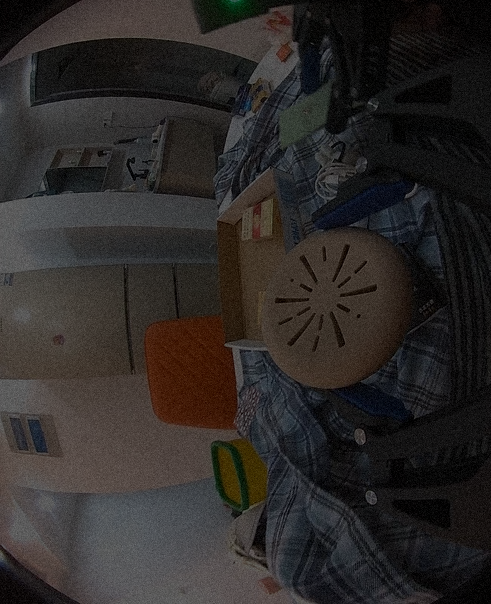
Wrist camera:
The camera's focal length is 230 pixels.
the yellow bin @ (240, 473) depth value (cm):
30
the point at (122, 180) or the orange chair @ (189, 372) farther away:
point at (122, 180)
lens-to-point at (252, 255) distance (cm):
40
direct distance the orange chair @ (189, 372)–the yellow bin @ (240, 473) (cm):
39
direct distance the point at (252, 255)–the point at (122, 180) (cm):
179
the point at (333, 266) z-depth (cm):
10
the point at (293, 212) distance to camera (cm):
28
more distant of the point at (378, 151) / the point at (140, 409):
point at (140, 409)
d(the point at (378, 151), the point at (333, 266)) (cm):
6
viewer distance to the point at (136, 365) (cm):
92
